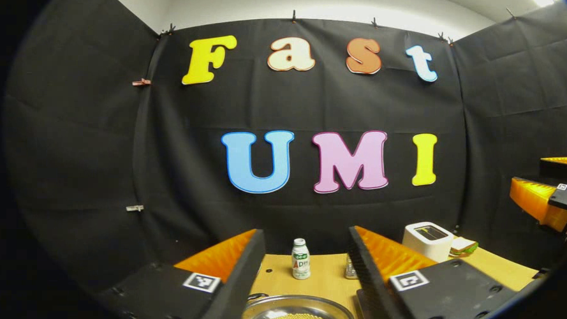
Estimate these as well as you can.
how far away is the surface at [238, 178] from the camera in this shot 92.0 centimetres
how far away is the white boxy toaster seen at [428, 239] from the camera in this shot 51.1 centimetres
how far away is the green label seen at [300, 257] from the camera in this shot 61.4 centimetres
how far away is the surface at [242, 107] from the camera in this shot 90.6 centimetres
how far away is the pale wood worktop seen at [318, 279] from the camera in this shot 62.4 centimetres
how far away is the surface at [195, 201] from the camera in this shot 90.8 centimetres
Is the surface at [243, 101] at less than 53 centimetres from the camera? No
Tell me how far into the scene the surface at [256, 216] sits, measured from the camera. 92.5 centimetres
